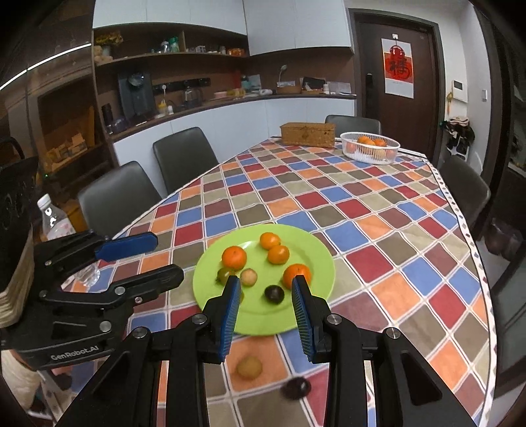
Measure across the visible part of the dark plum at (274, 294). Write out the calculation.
Physical size: about 2.8 cm
Edges: (264, 292), (284, 297)
Apparent size = sqrt((284 - 264)^2 + (297 - 292)^2) = 21 px
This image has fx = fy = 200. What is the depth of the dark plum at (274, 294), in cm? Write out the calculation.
Depth = focal length * physical size / apparent size = 200 * 2.8 / 21 = 26.7 cm
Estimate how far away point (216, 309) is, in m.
0.09
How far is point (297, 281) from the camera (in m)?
0.11
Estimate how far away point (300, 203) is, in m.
0.48
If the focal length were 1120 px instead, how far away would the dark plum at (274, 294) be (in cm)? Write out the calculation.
Depth = focal length * physical size / apparent size = 1120 * 2.8 / 21 = 149.3 cm
